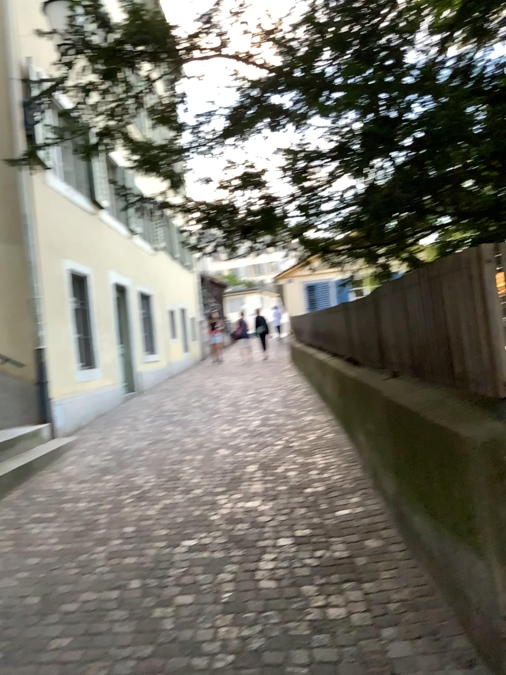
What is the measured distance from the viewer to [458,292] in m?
2.55

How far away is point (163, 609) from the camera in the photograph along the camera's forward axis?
279 cm

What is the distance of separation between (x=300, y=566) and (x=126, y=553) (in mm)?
1084

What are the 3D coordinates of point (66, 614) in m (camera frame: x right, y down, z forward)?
(-0.92, 1.40, 2.78)

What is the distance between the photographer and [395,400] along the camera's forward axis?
118 inches

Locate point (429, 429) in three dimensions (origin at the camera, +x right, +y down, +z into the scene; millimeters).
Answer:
(779, 436, 2475)

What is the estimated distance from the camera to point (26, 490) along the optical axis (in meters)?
4.69

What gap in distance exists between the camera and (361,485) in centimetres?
423

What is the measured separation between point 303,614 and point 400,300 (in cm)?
165

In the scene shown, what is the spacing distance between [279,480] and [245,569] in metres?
1.55

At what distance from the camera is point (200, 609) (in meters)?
2.78

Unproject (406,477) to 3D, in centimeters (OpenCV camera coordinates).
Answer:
(79, 76, 290)

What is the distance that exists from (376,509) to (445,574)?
4.42ft

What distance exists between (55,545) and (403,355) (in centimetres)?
250

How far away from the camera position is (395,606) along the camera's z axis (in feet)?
8.63

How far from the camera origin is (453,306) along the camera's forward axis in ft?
8.46

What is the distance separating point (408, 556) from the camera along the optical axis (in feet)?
9.84
